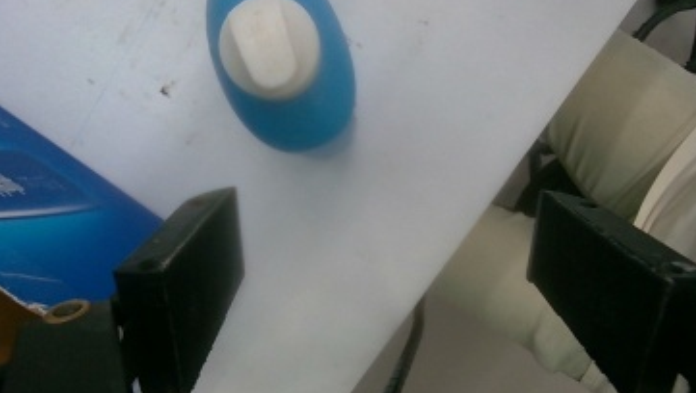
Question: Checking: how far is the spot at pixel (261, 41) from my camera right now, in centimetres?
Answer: about 13cm

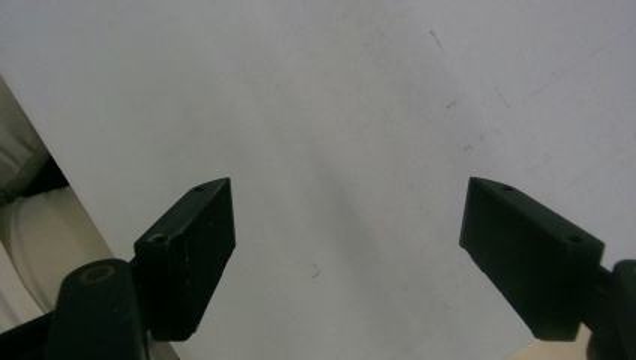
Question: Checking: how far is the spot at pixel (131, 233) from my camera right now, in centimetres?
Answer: about 20cm

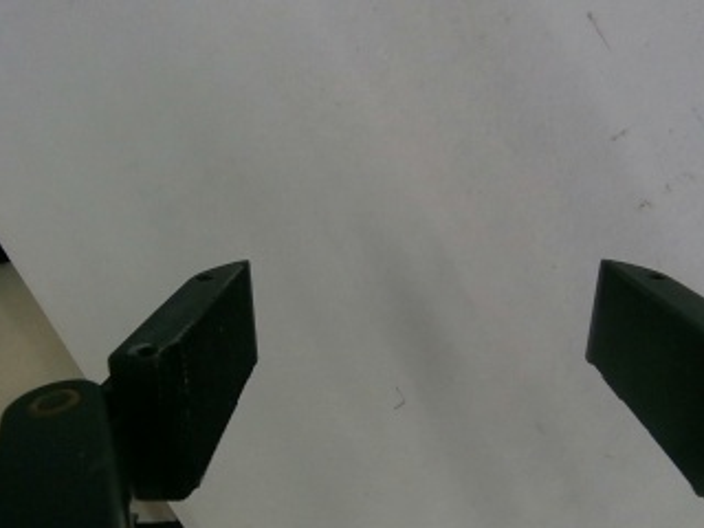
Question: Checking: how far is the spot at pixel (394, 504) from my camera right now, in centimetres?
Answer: about 18cm

